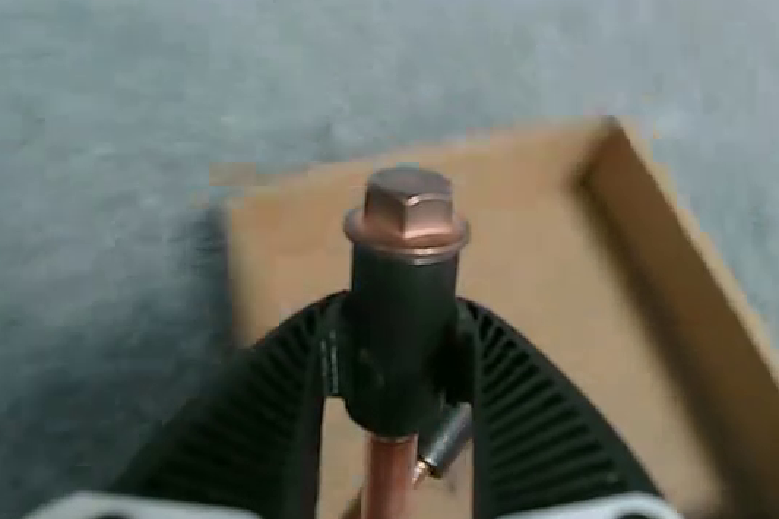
Give the depth of the cardboard box relative to the camera.
Options: 18.2 centimeters | 26.7 centimeters
-> 26.7 centimeters
How far should the jaws open to grab the copper bolt seen at (408, 221)?
Options: 1.9 centimeters | 3.1 centimeters | 5.0 centimeters
-> 1.9 centimeters
